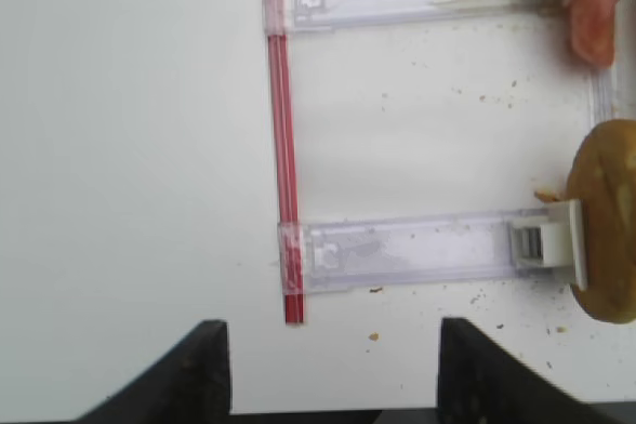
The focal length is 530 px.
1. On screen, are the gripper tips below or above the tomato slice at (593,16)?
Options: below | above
below
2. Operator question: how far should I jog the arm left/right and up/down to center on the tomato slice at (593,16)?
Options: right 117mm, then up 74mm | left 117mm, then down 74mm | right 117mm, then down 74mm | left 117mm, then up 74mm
right 117mm, then up 74mm
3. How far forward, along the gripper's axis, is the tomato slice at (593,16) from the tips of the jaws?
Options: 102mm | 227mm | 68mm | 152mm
152mm
